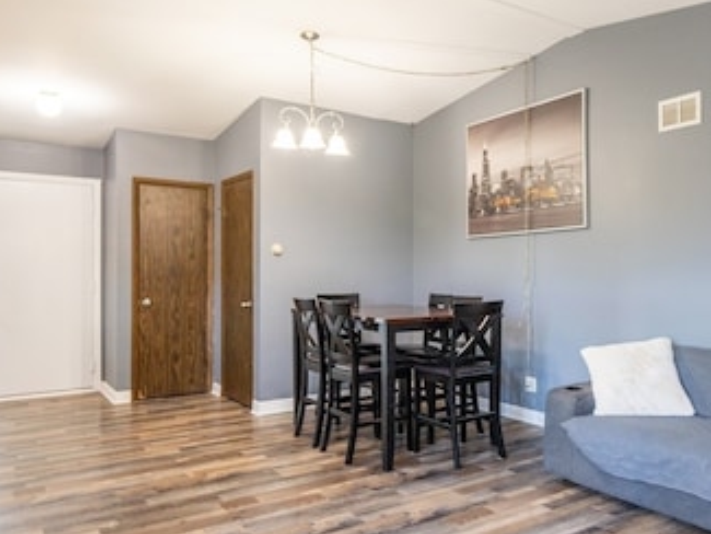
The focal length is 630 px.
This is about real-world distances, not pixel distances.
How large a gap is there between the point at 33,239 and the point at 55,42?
110 inches

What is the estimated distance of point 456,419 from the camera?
390cm

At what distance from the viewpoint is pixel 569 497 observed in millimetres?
3187

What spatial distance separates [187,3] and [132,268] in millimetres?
3132

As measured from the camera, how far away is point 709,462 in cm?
254

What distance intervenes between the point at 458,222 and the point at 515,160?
2.87ft

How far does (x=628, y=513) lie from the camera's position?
115 inches

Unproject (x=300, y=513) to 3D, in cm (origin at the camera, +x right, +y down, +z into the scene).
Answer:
(-24, 123, 327)

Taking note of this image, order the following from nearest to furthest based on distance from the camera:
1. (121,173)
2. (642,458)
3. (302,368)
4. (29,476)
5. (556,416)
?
1. (642,458)
2. (556,416)
3. (29,476)
4. (302,368)
5. (121,173)

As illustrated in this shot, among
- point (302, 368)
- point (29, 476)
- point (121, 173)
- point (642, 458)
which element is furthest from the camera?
point (121, 173)

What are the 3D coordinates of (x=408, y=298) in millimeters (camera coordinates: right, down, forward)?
(555, 310, 6164)

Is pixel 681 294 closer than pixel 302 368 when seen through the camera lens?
Yes

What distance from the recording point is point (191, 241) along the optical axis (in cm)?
669

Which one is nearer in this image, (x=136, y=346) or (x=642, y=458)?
(x=642, y=458)

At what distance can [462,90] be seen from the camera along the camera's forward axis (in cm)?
533

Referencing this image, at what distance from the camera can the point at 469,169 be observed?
17.5 feet

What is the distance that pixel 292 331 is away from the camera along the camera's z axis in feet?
18.4

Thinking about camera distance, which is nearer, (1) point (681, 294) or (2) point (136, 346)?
(1) point (681, 294)

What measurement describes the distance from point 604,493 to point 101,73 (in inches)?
174

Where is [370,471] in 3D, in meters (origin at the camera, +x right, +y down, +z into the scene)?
(0.12, 1.23, 3.84)

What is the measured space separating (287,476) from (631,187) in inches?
110

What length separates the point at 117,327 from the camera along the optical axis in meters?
6.47

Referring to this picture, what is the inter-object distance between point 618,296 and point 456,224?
187 centimetres
